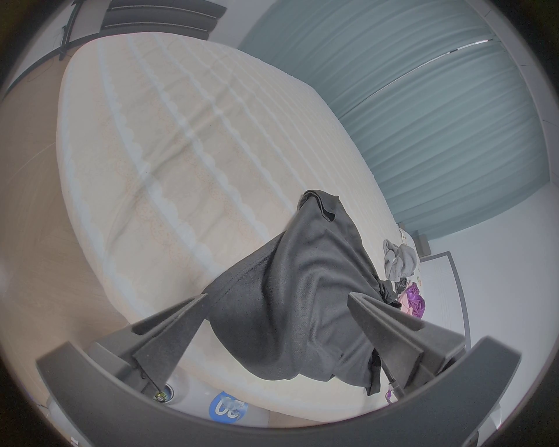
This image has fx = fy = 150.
**Which of the spot at (x=261, y=279) and the spot at (x=309, y=277) is at the greater distance from the camera?
1: the spot at (x=261, y=279)
2: the spot at (x=309, y=277)**
2

**I want the one farther from the camera, the spot at (x=242, y=253) or the spot at (x=349, y=239).
1: the spot at (x=242, y=253)
2: the spot at (x=349, y=239)**
2

**What's the depth to the spot at (x=383, y=254)?
1: 84.0 inches
2: 42.5 inches
3: 166.3 inches
4: 21.5 inches**
4

**How far from the camera would you say the spot at (x=325, y=191) is?
1: 26.1 inches
2: 13.9 inches**
2

**Please tell me the depth of the spot at (x=274, y=334) as seen from the camera.
1: 5.7 inches
2: 2.8 inches
3: 11.5 inches**
1

